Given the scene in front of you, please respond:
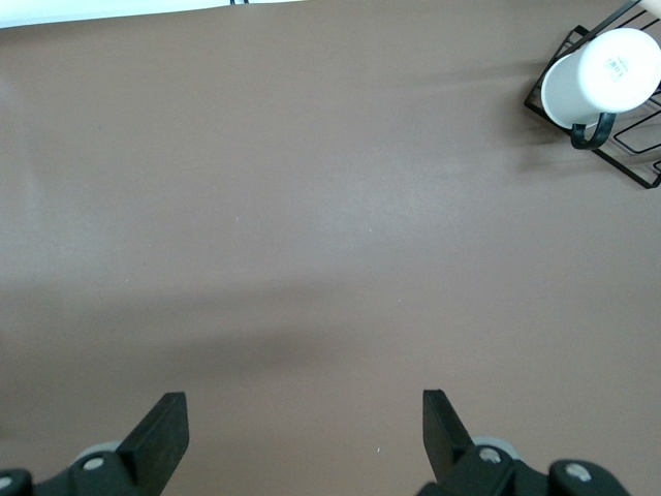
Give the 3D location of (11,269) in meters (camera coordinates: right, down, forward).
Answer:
(-0.470, 0.029, 0.579)

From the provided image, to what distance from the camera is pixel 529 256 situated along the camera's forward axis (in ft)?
1.879

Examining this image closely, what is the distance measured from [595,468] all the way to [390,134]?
0.519 m

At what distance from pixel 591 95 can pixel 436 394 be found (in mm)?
444

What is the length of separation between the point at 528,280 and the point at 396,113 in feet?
1.005

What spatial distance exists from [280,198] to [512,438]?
49.0 cm

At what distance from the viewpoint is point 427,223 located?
1.877 feet

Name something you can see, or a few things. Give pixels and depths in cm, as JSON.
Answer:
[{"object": "white mug", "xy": [604, 72], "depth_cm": 43.1}]

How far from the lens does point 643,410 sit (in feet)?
1.908

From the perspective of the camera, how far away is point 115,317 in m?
0.582

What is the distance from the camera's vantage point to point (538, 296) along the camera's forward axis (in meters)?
0.575

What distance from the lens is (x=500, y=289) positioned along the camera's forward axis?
0.575 meters

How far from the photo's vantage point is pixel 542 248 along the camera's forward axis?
572 millimetres

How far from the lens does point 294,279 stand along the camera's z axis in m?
0.578

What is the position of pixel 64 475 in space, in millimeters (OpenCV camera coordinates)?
(-68, 57, 100)
